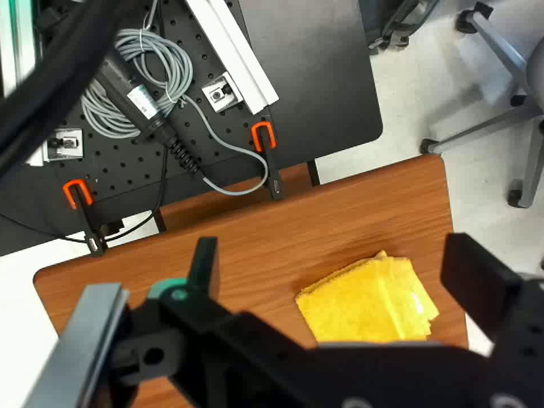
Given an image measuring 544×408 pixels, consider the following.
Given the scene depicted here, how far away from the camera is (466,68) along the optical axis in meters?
1.205

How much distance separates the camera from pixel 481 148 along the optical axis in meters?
1.240

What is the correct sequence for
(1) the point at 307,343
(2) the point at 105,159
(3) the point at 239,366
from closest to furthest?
(3) the point at 239,366 → (2) the point at 105,159 → (1) the point at 307,343

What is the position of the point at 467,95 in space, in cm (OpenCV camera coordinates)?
(56.8, -31.6, 122.5)

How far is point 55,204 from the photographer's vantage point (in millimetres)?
579

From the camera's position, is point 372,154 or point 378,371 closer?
point 378,371

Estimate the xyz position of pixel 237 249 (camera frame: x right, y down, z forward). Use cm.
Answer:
(-4.9, 6.5, 59.3)

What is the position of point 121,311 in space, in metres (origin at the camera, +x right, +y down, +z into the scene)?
(-0.038, 0.027, 0.105)

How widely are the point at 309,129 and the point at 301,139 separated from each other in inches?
0.68

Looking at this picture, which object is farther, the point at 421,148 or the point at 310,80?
the point at 421,148

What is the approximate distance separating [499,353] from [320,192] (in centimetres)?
49.9

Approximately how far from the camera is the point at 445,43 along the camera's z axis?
1183 mm

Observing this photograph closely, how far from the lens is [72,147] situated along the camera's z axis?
1.815ft

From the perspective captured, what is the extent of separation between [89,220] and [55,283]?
99 millimetres

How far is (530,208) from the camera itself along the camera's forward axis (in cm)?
130.2

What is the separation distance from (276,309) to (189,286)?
529 mm

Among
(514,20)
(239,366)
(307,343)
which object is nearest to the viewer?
(239,366)

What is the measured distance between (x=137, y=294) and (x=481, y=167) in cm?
107.8

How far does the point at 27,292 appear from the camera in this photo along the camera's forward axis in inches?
53.40

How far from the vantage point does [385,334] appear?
0.655m

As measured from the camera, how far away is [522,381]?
0.075m

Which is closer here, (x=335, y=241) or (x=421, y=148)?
(x=335, y=241)

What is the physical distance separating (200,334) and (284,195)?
50.4cm
